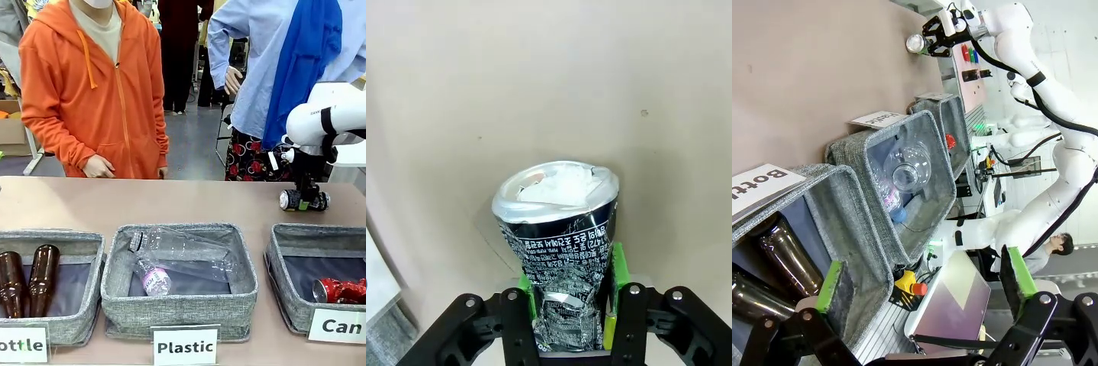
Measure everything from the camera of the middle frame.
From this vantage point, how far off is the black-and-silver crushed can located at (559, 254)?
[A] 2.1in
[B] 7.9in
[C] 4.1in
C

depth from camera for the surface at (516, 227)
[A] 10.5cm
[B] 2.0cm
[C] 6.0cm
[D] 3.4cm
A

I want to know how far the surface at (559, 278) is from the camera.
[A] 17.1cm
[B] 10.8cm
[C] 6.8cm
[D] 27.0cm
B

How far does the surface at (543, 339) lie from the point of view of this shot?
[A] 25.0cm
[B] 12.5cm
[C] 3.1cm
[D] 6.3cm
B

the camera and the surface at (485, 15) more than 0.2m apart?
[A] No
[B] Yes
A

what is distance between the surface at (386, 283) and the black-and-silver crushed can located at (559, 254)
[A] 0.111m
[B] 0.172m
B

